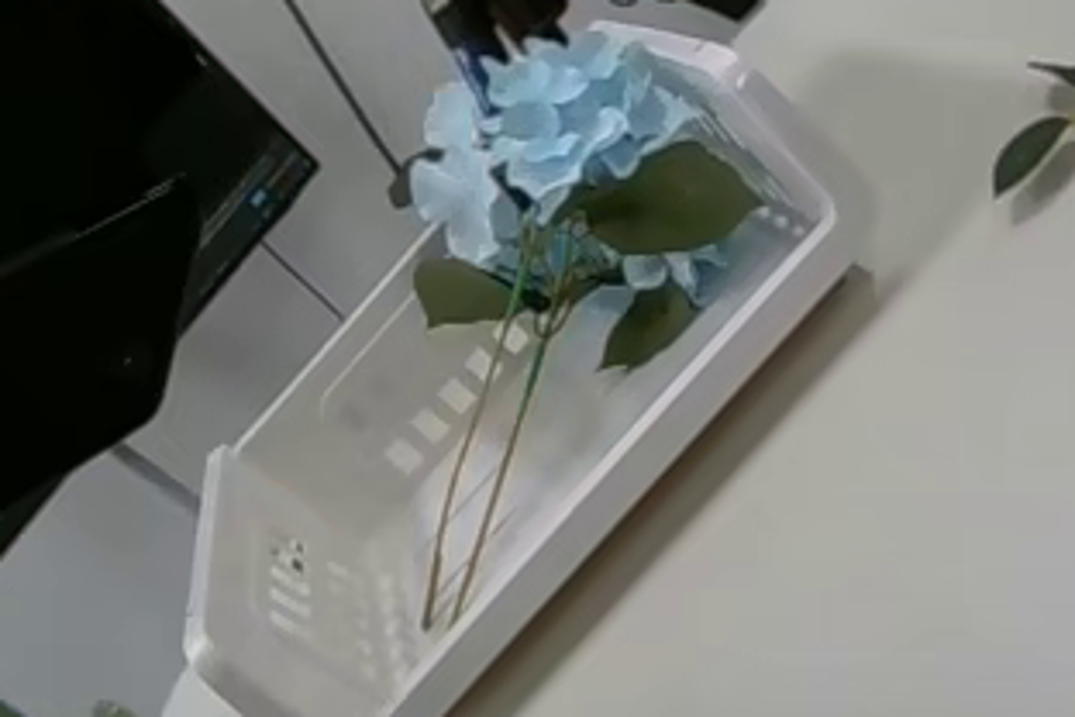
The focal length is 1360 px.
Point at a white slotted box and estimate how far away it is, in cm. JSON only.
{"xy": [311, 567], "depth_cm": 75.7}
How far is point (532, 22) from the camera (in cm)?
110.7
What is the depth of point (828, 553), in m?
0.503
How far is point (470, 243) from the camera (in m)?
0.670
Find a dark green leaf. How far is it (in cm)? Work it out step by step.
Position in the image: (656, 322)
Edge pixels: (608, 366), (684, 290)
Span in pixels = sqrt((684 - 608)**2 + (366 - 290)**2) = 107 px
Real span ~ 5.7 cm
Distance from the camera = focal length * real span / span in pixels = 1360 * 5.7 / 107 = 72.4 cm
